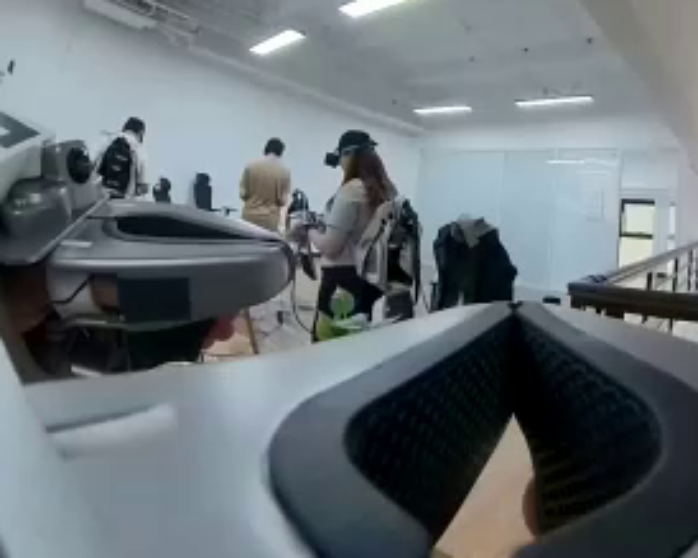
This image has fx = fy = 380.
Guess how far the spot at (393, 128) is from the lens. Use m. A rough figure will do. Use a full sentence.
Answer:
In this image, the depth of the spot at (393, 128) is roughly 6.4 m.
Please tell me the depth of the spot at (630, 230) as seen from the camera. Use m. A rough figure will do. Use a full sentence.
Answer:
The camera is separated from the spot at (630, 230) by 4.5 m.
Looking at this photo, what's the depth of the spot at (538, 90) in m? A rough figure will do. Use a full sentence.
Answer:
The z-distance from the camera to the spot at (538, 90) is 4.8 m.
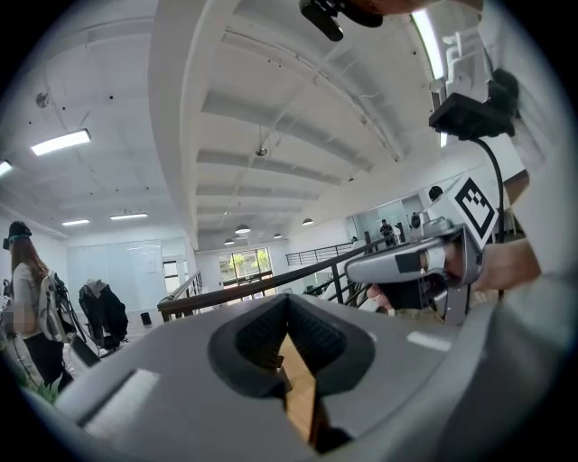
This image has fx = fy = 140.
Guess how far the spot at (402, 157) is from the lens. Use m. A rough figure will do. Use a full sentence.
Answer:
In this image, the depth of the spot at (402, 157) is roughly 3.4 m.
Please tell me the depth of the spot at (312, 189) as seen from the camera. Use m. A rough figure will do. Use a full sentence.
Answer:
The camera is separated from the spot at (312, 189) by 5.7 m.
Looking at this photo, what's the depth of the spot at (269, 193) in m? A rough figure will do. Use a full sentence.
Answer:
The z-distance from the camera to the spot at (269, 193) is 5.0 m.
